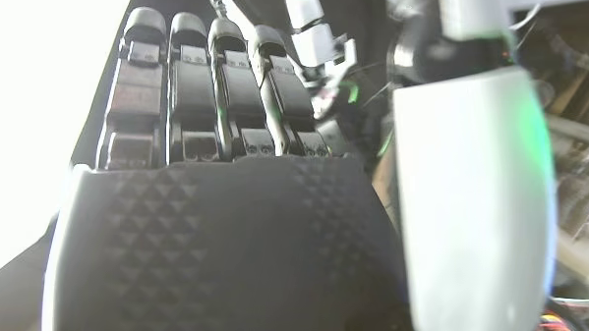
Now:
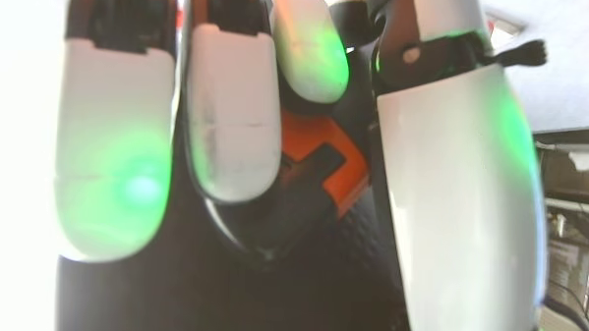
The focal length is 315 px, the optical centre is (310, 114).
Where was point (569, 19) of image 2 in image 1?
out of view
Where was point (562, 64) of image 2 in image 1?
out of view
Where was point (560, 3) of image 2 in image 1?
out of view
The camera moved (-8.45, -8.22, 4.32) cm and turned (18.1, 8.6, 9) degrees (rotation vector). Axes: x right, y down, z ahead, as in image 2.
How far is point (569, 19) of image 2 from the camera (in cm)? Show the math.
Same point in image 1: out of view, so can't triangulate
Depth ≈ 19.3 cm
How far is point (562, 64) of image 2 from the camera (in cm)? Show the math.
Same point in image 1: out of view, so can't triangulate
Depth ≈ 24.9 cm
